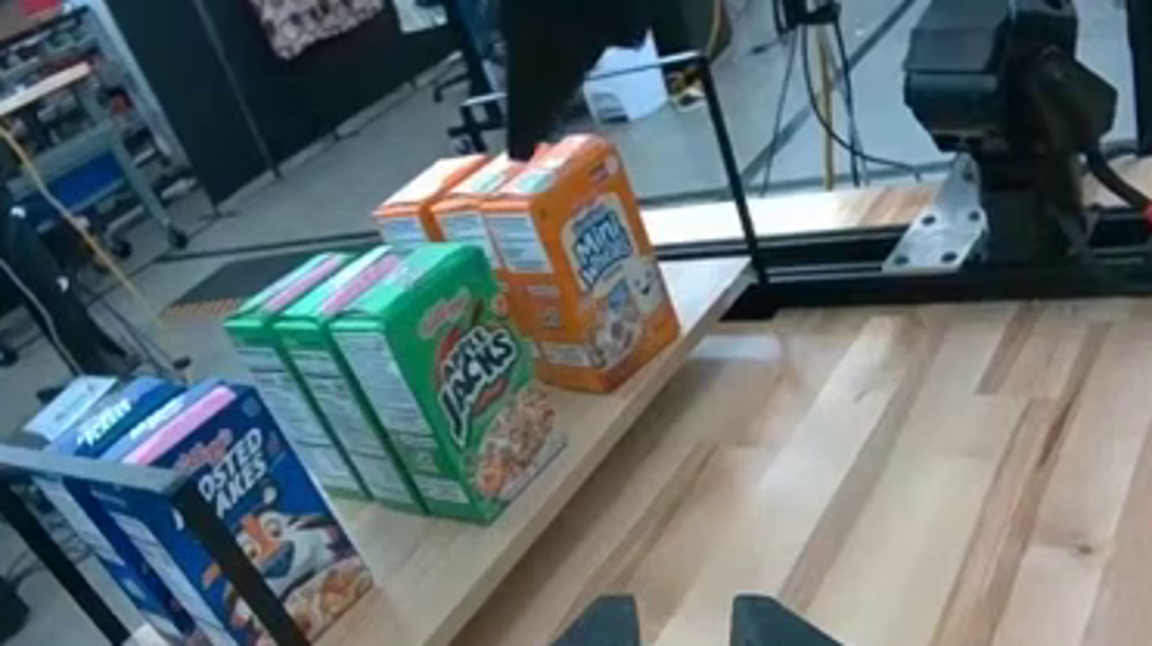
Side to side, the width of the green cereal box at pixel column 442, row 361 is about 79 mm.
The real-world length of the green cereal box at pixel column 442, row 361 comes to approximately 137 mm.
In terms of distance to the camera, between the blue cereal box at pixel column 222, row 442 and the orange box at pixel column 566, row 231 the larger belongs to the orange box.
